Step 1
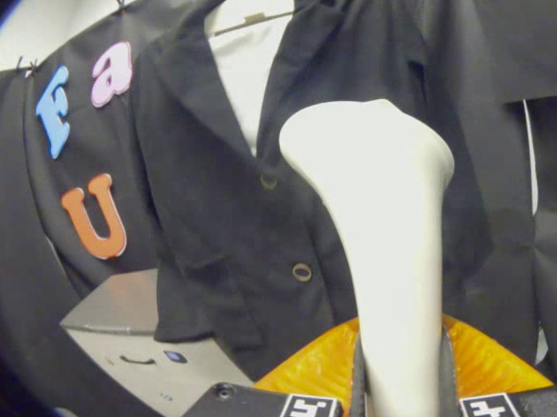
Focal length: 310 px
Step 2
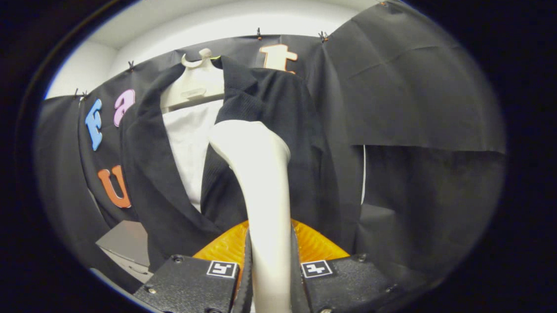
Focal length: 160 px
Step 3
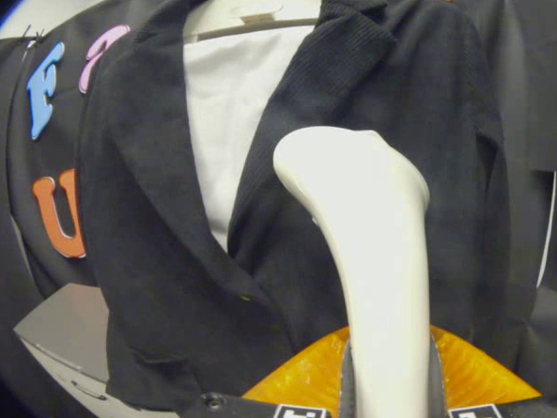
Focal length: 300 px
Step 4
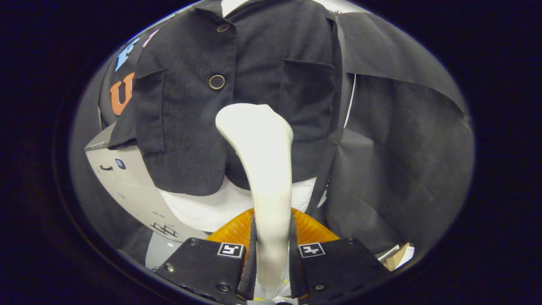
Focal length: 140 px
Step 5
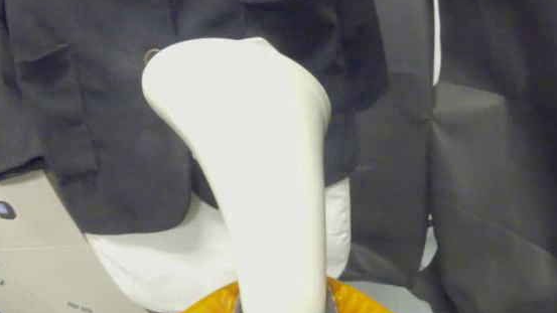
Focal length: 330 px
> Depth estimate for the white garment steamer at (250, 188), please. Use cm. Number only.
12.4
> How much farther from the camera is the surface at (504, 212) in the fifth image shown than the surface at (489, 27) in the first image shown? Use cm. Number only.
19.2
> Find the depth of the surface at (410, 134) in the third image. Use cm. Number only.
19.6
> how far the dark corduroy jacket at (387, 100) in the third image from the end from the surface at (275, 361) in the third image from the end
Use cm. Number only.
25.0
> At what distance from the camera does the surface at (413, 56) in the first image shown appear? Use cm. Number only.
29.4
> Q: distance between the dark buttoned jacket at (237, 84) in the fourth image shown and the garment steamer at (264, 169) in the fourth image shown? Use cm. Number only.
13.5
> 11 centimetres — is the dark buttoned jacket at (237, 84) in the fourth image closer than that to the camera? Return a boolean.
false
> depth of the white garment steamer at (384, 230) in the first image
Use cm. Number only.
11.7
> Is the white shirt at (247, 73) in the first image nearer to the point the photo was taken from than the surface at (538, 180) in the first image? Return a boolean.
true
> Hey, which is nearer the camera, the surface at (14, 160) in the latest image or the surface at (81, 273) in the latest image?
surface at (14, 160) in the latest image
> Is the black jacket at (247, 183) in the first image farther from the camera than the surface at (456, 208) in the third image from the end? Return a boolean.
true
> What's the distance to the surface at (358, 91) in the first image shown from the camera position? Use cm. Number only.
31.3
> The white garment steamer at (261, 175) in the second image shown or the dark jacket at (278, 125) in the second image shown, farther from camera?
dark jacket
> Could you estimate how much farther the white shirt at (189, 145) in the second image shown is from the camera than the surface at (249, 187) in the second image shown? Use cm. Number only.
9.8
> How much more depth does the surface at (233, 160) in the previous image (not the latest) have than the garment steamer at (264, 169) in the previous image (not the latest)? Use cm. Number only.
7.6
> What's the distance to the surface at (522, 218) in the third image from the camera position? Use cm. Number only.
58.0
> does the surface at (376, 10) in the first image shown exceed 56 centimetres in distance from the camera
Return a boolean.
false
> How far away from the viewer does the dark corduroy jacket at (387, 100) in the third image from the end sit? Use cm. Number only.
19.5
